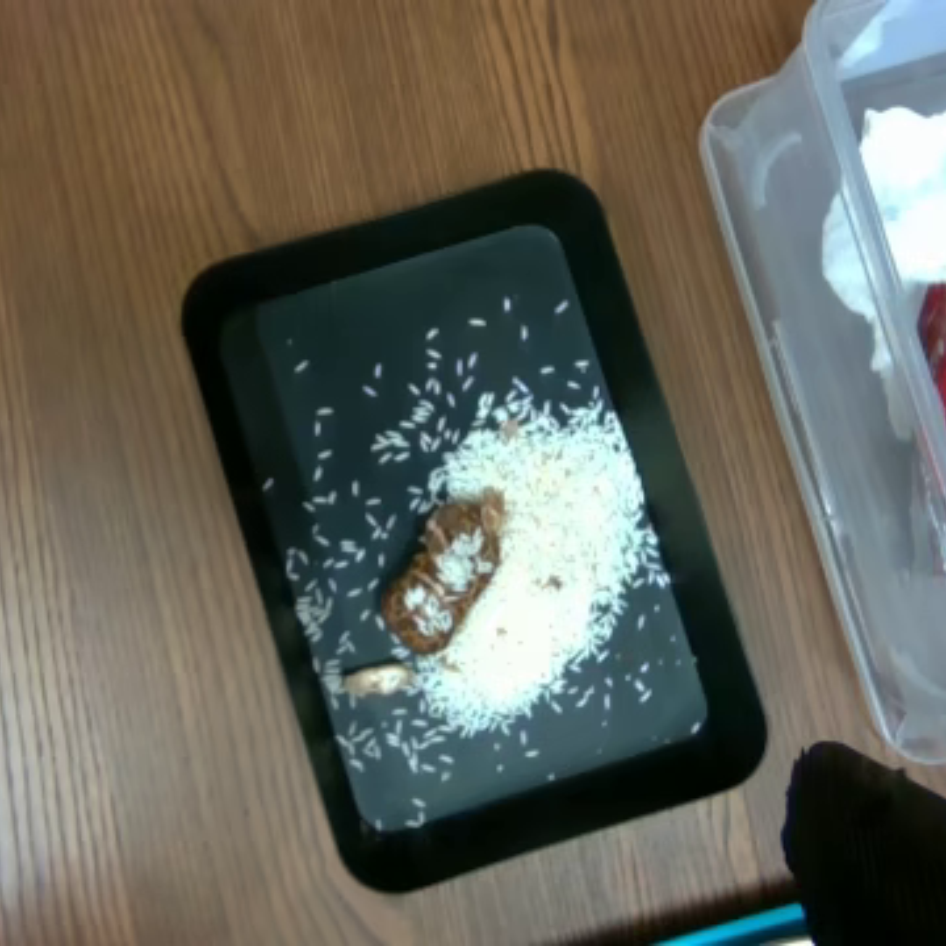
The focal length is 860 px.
What would you say the width of the black tray at column 490, row 264 is?
[A] 7.8 inches
[B] 12.2 inches
Answer:
A
What's the physical length of the black tray at column 490, row 264?
[A] 24.7 inches
[B] 5.2 inches
[C] 2.4 inches
[D] 11.3 inches
Answer:
D
